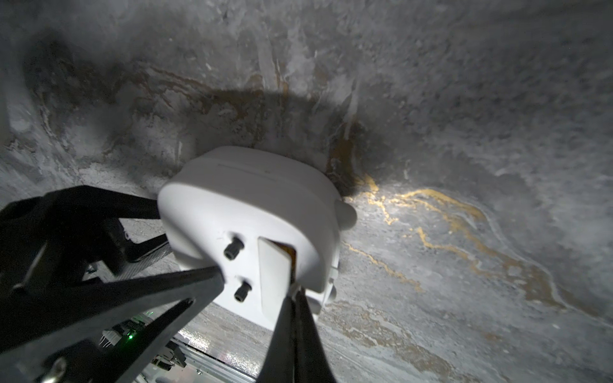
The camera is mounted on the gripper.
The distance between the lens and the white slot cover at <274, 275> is 10cm.
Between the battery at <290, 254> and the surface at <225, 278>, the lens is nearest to the battery at <290, 254>.
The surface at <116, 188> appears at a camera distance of 19cm.
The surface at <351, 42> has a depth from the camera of 8cm.
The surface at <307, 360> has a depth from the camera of 6cm.
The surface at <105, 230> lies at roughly 13cm from the camera.
